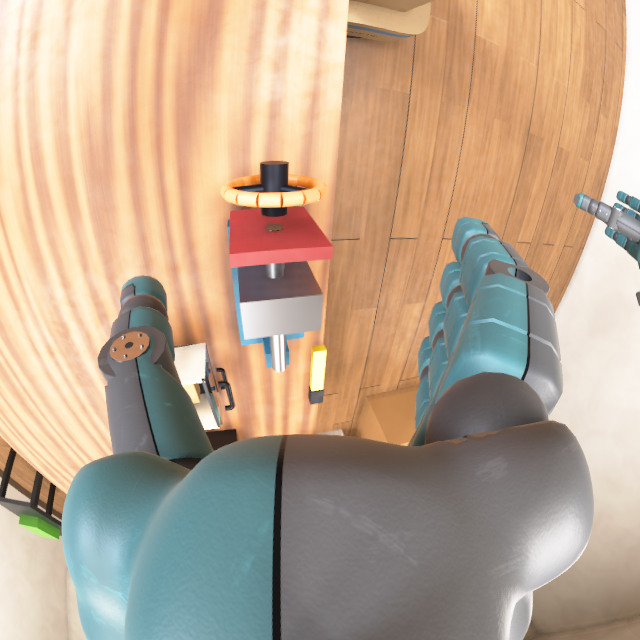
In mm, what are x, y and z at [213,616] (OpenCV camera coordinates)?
(-9, 25, 16)

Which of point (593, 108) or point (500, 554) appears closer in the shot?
point (500, 554)

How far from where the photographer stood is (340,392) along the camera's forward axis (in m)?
2.05

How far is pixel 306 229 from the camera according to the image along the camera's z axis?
1.071 feet

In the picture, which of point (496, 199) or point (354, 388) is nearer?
point (496, 199)

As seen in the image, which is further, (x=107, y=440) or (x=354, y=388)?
(x=354, y=388)

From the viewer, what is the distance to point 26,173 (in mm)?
253

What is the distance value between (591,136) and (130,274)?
261.0cm

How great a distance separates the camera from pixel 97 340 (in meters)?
0.45

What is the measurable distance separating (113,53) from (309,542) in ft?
1.55

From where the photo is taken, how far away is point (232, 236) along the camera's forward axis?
0.997 ft

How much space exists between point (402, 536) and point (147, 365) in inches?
4.11

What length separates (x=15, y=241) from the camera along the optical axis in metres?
0.30

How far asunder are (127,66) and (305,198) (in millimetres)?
304

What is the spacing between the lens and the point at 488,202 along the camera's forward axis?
140.9cm

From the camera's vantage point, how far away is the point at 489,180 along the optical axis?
1.32 metres

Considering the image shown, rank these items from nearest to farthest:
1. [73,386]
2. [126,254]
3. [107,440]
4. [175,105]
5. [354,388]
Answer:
[175,105]
[126,254]
[73,386]
[107,440]
[354,388]

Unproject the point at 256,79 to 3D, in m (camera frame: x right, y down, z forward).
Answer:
(-0.079, -0.300, 0.293)

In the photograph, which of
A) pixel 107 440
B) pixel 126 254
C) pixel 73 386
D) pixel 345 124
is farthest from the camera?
pixel 345 124

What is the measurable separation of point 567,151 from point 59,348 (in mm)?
2517

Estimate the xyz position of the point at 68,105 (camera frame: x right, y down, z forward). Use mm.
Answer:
(-326, -278, 228)

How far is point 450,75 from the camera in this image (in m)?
0.95

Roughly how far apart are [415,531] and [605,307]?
290.6cm
